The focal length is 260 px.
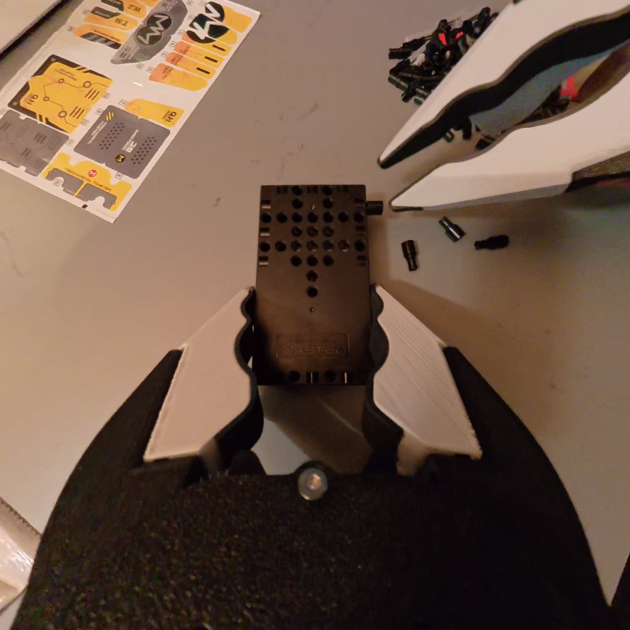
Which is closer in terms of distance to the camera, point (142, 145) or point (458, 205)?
point (458, 205)

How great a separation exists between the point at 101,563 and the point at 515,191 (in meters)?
0.15

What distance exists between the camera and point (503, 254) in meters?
0.16

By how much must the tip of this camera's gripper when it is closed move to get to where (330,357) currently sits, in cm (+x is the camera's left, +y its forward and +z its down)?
(-0.7, -3.0, 3.4)

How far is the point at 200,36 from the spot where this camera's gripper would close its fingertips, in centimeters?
21.2

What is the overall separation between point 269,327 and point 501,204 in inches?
6.35

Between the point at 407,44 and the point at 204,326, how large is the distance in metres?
0.24

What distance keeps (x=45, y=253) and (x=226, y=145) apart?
130 mm

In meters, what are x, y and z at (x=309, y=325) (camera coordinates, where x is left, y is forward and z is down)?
(0.003, 0.126, 0.005)

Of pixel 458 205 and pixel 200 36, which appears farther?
pixel 200 36

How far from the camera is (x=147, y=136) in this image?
17.7 centimetres

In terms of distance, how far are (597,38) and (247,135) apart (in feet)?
0.55

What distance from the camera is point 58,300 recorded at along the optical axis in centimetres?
15.4

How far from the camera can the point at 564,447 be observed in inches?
5.33

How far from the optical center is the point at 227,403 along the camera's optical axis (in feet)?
0.24

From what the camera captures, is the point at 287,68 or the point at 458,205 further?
the point at 287,68

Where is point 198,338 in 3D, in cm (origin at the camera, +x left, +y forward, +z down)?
(4.2, 9.6, 0.8)

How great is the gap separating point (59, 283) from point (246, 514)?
185mm

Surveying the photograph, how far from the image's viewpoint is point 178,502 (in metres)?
0.05

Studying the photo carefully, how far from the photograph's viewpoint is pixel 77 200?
16.8 centimetres

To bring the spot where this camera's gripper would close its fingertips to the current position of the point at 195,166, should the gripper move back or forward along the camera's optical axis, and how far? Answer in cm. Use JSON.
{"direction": "forward", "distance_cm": 2.0}

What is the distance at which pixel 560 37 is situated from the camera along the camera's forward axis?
91 millimetres

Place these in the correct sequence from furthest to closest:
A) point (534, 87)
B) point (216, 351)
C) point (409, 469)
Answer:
point (534, 87)
point (216, 351)
point (409, 469)

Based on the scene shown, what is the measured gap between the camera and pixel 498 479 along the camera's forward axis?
0.185 feet

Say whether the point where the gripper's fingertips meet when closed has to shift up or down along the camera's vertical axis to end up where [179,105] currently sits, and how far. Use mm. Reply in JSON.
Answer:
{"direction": "up", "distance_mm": 131}

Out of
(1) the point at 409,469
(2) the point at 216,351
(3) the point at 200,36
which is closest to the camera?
(1) the point at 409,469

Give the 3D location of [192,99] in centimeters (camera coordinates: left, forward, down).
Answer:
(8.5, 18.4, -14.9)
